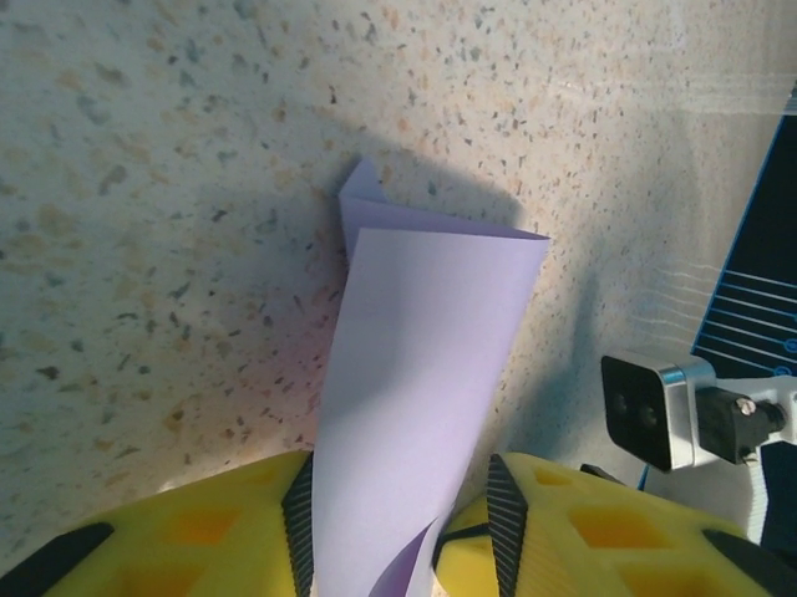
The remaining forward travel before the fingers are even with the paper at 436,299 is four centimetres.
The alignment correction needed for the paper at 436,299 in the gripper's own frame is one centimetre to the right and two centimetres up.
